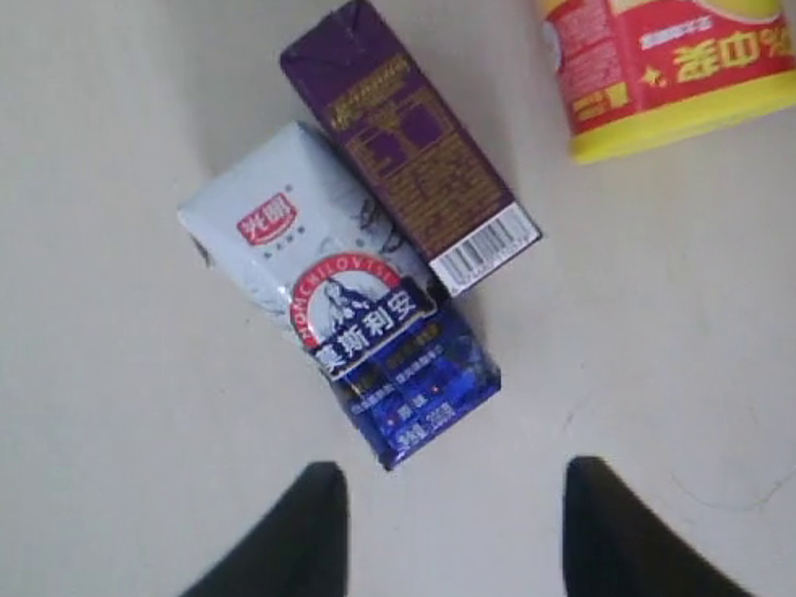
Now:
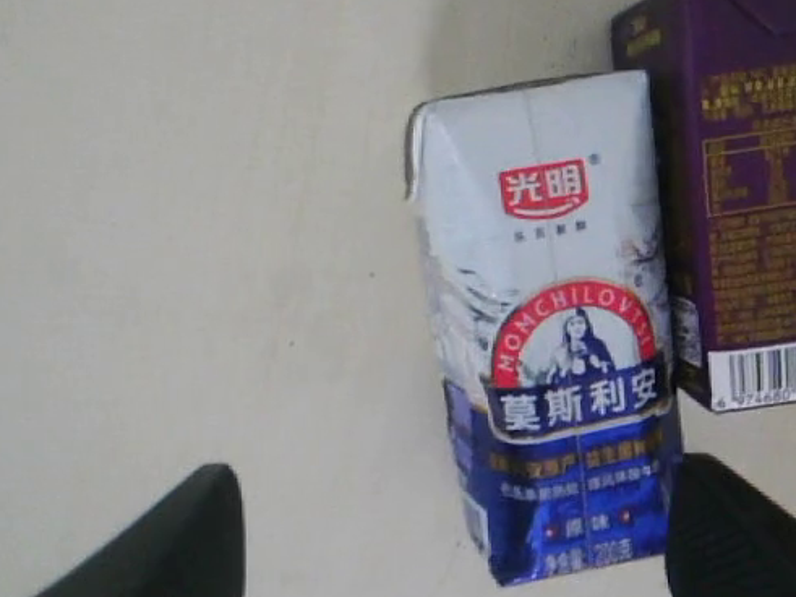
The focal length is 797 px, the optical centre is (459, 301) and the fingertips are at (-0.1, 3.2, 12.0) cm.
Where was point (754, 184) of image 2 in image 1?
[392, 152]
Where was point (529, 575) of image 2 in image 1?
[399, 455]
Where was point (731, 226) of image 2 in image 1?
[394, 182]
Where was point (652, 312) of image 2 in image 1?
[384, 257]
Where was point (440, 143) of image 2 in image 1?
[196, 224]
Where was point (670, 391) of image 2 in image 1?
[431, 298]
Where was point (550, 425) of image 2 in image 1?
[351, 356]
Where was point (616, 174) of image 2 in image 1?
[308, 189]
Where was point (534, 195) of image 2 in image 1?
[263, 227]
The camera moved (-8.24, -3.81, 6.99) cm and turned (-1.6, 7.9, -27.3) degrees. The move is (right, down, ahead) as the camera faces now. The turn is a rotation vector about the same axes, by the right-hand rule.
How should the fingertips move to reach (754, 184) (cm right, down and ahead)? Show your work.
In image 1: (392, 152)
Lens distortion: small
With the camera's turn undone = (392, 152) rotated by (1.6, -7.9, 27.3) degrees = (366, 87)
Disparity in x = 366 − 754 = -388 px
Pixels from centre = 366 − 459 = -93 px
Depth = (focal length × move right − pixels from centre × move ahead) ÷ disparity = (797 × (-8.24) − (-93) × 6.99) ÷ (-388) = (-6567.28 − (-650.07)) ÷ (-388) = -5917.21 ÷ (-388) = 15.3 cm
Right of the camera = (x − centre x) × depth ÷ focal length = (754 − 459) × 15.3 ÷ 797 = 5.7 cm
Down from the camera = (y − centre y) × depth ÷ focal length = (184 − 301) × 15.3 ÷ 797 = -2.2 cm
Offset = (right, down, depth) − fingertips = (5.7, -2.2, 15.3) − (-0.1, 3.2, 12.0) = (5.8, -5.4, 3.3) cm
Would the fingertips close on that exact spot? no
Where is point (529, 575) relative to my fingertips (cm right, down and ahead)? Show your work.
In image 1: (399, 455)
Lens distortion: small
With the camera's turn undone = (399, 455) rotated by (1.6, -7.9, 27.3) degrees = (230, 365)
Disparity in x = 230 − 529 = -299 px
Pixels from centre = 230 − 459 = -229 px
Depth = (focal length × move right − pixels from centre × move ahead) ÷ disparity = (797 × (-8.24) − (-229) × 6.99) ÷ (-299) = (-6567.28 − (-1600.71)) ÷ (-299) = -4966.57 ÷ (-299) = 16.6 cm
Right of the camera = (x − centre x) × depth ÷ focal length = (529 − 459) × 16.6 ÷ 797 = 1.5 cm
Down from the camera = (y − centre y) × depth ÷ focal length = (575 − 301) × 16.6 ÷ 797 = 5.7 cm
Offset = (right, down, depth) − fingertips = (1.5, 5.7, 16.6) − (-0.1, 3.2, 12.0) = (1.6, 2.5, 4.6) cm
Would the fingertips close on that exact spot? no
